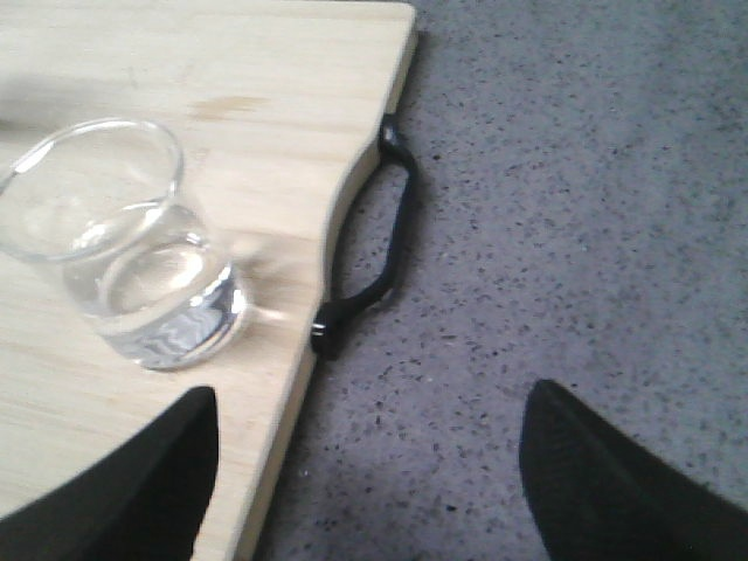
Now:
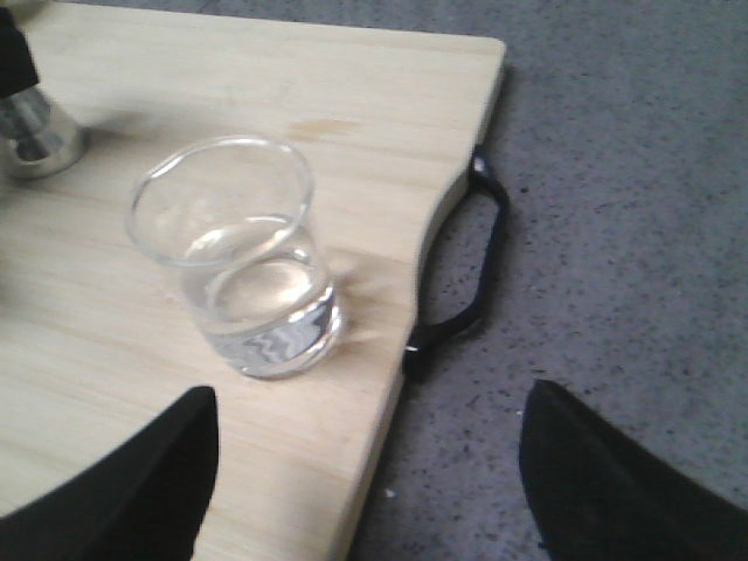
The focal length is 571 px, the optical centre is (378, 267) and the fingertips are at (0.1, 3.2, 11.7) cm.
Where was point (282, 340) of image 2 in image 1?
[182, 329]
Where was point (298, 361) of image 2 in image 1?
[202, 349]
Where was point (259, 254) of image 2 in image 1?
[135, 238]
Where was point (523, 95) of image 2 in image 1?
[436, 60]
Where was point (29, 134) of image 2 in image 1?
out of view
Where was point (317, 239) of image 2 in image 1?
[205, 219]
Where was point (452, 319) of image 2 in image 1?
[362, 293]
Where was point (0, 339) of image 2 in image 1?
out of view
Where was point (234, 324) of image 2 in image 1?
[129, 315]
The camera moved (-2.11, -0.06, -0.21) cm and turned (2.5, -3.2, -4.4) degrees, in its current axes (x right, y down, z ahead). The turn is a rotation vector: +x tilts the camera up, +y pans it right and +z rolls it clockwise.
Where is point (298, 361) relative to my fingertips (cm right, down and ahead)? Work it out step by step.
Match in image 1: (202, 349)
Lens distortion: small
Without the rotation = (202, 349) rotated by (-2.5, 3.2, 4.4) degrees = (229, 361)
Shift in x = 229 - 298 = -69 px
Pixels from centre = 229 - 378 = -149 px
Depth = (focal length × move right - pixels from centre × move ahead) / shift = (571 × (-2.11) - (-149) × (-0.21)) / (-69) = (-1204.81 - 31.29) / (-69) = -1236.1 / (-69) = 17.9 cm
Right of the camera = (x - centre x) × depth / focal length = (298 - 378) × 17.9 / 571 = -2.5 cm
Down from the camera = (y - centre y) × depth / focal length = (361 - 267) × 17.9 / 571 = 2.9 cm
Offset = (right, down, depth) - fingertips = (-2.5, 2.9, 17.9) - (0.1, 3.2, 11.7) = (-2.6, -0.3, 6.2) cm
If I closed now, would that point be between the fingertips? no
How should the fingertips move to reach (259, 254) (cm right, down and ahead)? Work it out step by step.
Match in image 1: (135, 238)
Lens distortion: small
Without the rotation = (135, 238) rotated by (-2.5, 3.2, 4.4) degrees = (174, 246)
Shift in x = 174 - 259 = -85 px
Pixels from centre = 174 - 378 = -204 px
Depth = (focal length × move right - pixels from centre × move ahead) / shift = (571 × (-2.11) - (-204) × (-0.21)) / (-85) = (-1204.81 - 42.84) / (-85) = -1247.65 / (-85) = 14.7 cm
Right of the camera = (x - centre x) × depth / focal length = (259 - 378) × 14.7 / 571 = -3.1 cm
Down from the camera = (y - centre y) × depth / focal length = (254 - 267) × 14.7 / 571 = -0.3 cm
Offset = (right, down, depth) - fingertips = (-3.1, -0.3, 14.7) - (0.1, 3.2, 11.7) = (-3.2, -3.5, 3.0) cm
If I closed now, would that point be between the fingertips? no
